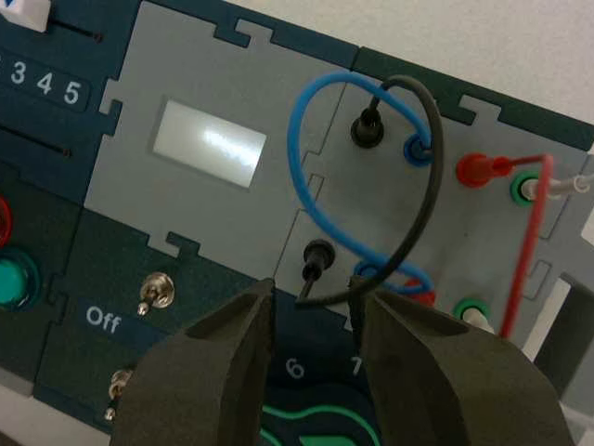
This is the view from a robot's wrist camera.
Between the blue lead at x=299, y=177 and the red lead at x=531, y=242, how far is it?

9.6 centimeters

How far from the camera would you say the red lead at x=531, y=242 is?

15.8 centimeters

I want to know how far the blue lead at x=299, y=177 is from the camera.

16.8 centimeters

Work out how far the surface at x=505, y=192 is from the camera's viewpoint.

16.0 centimeters

